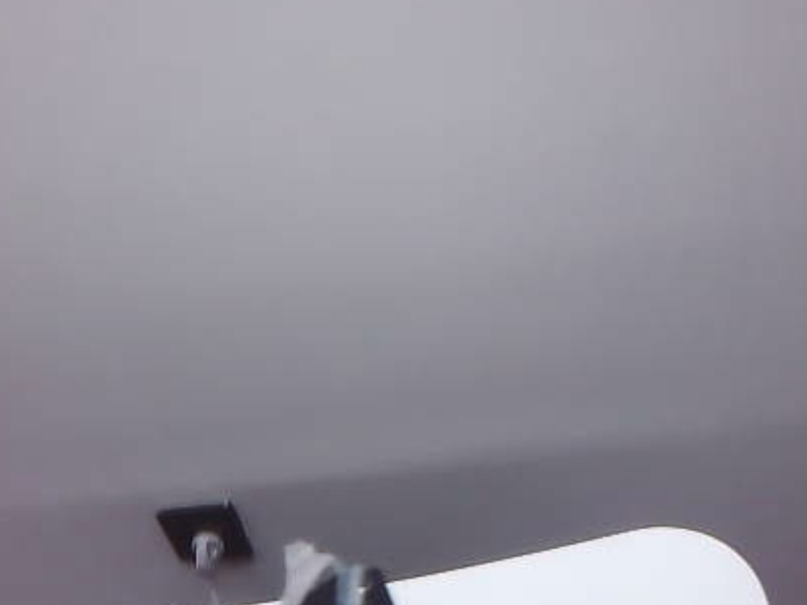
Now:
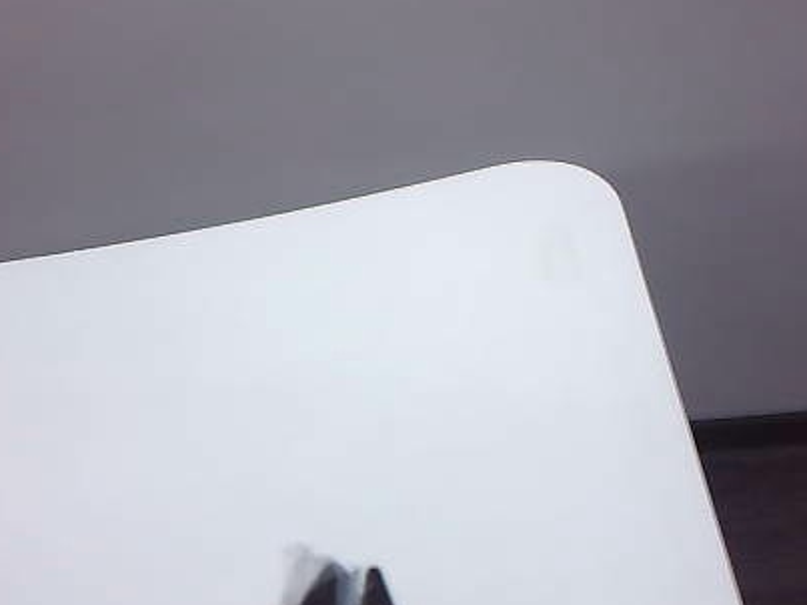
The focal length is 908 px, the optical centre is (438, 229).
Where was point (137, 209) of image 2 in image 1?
[264, 463]
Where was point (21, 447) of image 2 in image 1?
out of view
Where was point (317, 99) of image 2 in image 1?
[439, 369]
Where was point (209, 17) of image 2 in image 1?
[342, 300]
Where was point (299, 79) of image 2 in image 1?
[423, 351]
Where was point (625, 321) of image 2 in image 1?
out of view
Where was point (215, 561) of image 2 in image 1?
out of view
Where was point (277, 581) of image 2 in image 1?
out of view
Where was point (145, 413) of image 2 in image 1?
out of view
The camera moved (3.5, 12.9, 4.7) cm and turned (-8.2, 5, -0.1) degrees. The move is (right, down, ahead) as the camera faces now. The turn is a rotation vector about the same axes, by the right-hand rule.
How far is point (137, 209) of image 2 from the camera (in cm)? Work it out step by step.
In image 1: (264, 463)
Lens distortion: small
With the camera's turn undone = (264, 463) rotated by (8.2, -5, 0.1) degrees = (186, 331)
Shift in y = 331 - 209 = 122 px
Pixels from centre = 331 - 229 = 102 px
Depth = (focal length * move down - pixels from centre * move ahead) / shift = (908 * 12.9 - 102 * 4.7) / 122 = (11713.2 - 479.4) / 122 = 11233.8 / 122 = 92.1 cm
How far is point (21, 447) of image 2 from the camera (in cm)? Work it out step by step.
In image 1: out of view, so can't triangulate
Depth by eye ~ 39.1 cm
